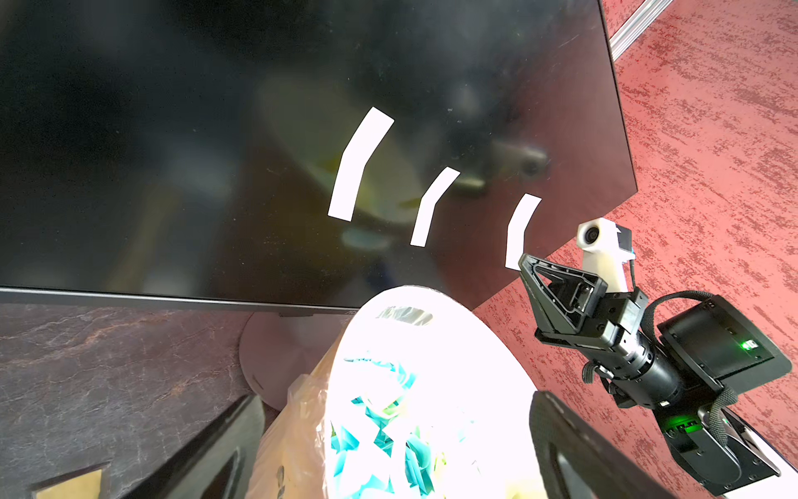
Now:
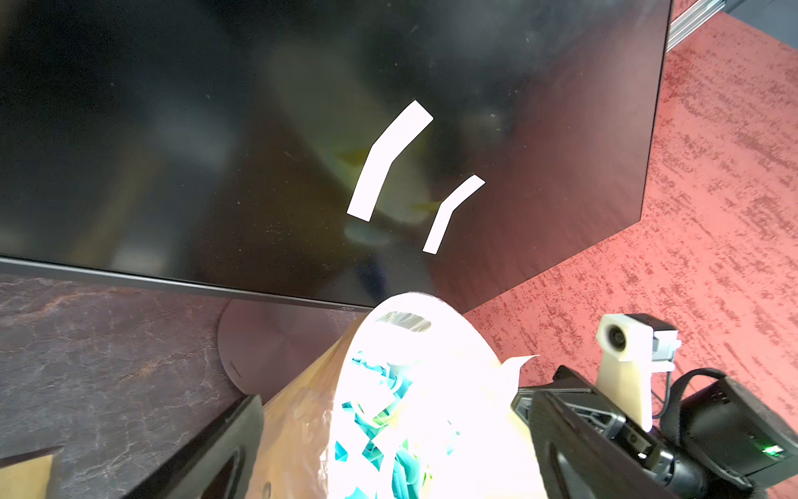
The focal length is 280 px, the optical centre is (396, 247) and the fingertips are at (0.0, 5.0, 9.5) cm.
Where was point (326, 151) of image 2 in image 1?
[309, 163]
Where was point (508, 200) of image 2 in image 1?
[490, 187]
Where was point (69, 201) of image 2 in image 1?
[101, 237]
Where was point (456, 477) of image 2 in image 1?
[470, 462]
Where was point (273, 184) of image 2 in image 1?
[264, 199]
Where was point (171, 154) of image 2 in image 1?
[179, 186]
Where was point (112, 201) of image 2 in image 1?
[136, 233]
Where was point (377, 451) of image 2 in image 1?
[389, 439]
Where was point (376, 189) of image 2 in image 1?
[353, 191]
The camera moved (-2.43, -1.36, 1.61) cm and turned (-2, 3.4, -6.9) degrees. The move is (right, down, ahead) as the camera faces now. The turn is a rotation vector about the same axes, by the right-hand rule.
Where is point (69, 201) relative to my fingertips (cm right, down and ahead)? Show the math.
Same point in image 1: (101, 237)
Lens distortion: small, but non-square pixels can throw off triangulation
Estimated depth ≈ 14.2 cm
Right of the camera ≈ -16.7 cm
Down from the camera ≈ -2.2 cm
From the fingertips = (right, down, depth) - fingertips = (-16.7, -2.2, 14.2) - (0.0, 5.0, 9.5) = (-16.7, -7.2, 4.7) cm
Between the fingers? no
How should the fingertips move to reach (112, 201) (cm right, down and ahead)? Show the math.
Same point in image 1: (136, 233)
Lens distortion: small, but non-square pixels can throw off triangulation
Estimated depth ≈ 14.9 cm
Right of the camera ≈ -15.2 cm
Down from the camera ≈ -2.3 cm
From the fingertips = (right, down, depth) - fingertips = (-15.2, -2.3, 14.9) - (0.0, 5.0, 9.5) = (-15.2, -7.3, 5.4) cm
Between the fingers? no
